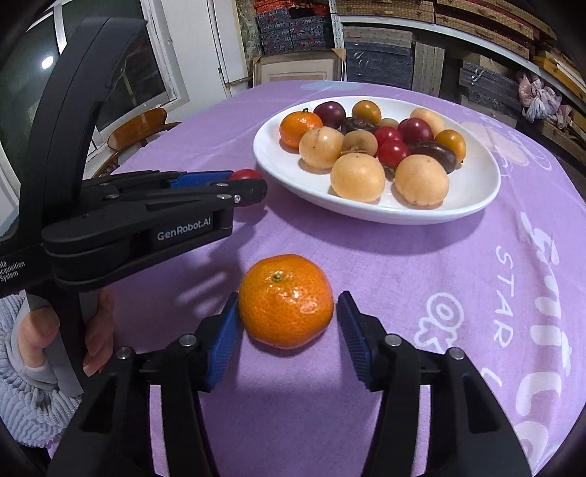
So how far away from us is the purple tablecloth located at column 440, row 279 in this picture, in centimetres? No need to be exact. Format: JSON Answer: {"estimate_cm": 12}
Checking: how far is the loose mandarin located at column 286, row 301 from the spot at column 294, row 173, in centimetres? No need to be exact. Format: JSON Answer: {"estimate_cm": 14}
How far away does the spot at column 252, row 271 sit from the point where this was shot, in centimetres? No need to be exact. Format: JSON Answer: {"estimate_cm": 11}
The spot at column 162, row 182 further away than the loose mandarin located at column 286, row 301? Format: JSON Answer: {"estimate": true}
Between the spot at column 200, row 82 and the purple tablecloth located at column 440, row 279, what's the distance, in centimetres? No need to be exact. Format: JSON Answer: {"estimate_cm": 153}
Is the spot at column 200, row 82 at a shallower depth than the spot at column 376, row 112? Format: JSON Answer: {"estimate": false}
What is the distance between the camera and the spot at column 123, row 183, in centimetres? No need to be exact. Format: JSON Answer: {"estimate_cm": 11}
